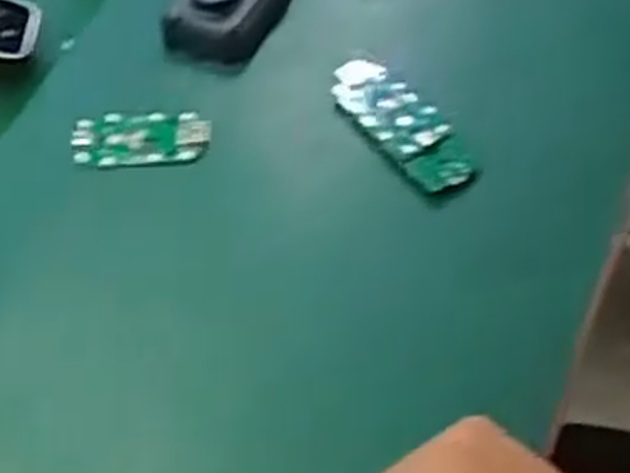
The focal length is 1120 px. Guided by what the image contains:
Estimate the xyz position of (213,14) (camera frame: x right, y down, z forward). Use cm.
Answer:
(-5.2, -11.4, 57.5)

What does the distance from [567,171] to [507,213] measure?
5.9cm

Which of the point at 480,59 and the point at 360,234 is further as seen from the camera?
the point at 480,59

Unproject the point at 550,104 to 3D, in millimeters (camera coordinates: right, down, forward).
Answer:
(165, -93, 786)

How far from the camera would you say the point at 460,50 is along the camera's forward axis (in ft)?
2.435

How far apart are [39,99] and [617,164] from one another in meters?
0.441

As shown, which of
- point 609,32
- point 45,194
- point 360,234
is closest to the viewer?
point 45,194

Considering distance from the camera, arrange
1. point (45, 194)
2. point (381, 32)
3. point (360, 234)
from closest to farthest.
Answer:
point (45, 194) → point (360, 234) → point (381, 32)

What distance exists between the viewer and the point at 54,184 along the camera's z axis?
53.8 centimetres

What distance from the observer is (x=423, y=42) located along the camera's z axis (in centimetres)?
72.8

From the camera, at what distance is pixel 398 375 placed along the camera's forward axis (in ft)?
2.151

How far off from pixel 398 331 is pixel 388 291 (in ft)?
0.081

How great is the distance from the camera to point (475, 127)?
2.523 feet

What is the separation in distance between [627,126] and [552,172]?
6.7cm

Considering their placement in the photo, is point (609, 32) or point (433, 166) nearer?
point (433, 166)

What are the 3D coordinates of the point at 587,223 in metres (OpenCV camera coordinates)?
(0.204, -0.010, 0.836)

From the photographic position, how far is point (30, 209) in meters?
0.531

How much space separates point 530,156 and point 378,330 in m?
0.223

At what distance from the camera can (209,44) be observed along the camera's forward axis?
581 mm

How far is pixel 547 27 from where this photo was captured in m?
0.763

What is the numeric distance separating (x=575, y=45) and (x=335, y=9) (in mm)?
189

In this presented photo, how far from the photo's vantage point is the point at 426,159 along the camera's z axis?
541 mm

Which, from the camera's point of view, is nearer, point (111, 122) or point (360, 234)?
point (111, 122)
